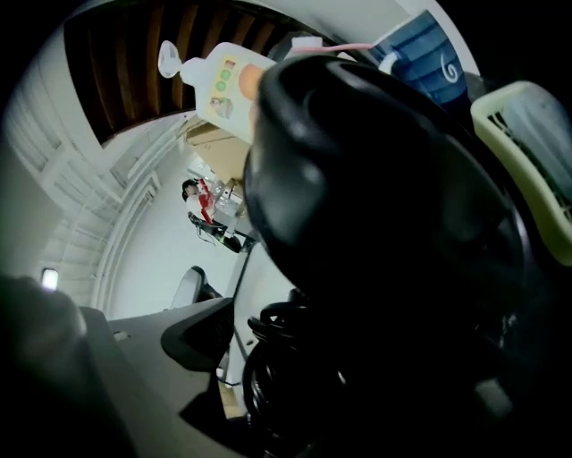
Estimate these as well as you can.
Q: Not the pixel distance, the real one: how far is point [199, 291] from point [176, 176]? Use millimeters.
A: 3059 millimeters
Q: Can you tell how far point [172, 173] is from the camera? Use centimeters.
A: 209.8 centimeters
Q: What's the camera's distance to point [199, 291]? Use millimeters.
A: 165 millimeters
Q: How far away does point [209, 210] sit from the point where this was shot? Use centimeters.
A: 56.2 centimeters
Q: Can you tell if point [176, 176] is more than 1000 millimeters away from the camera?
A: yes
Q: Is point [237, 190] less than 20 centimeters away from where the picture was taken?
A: no
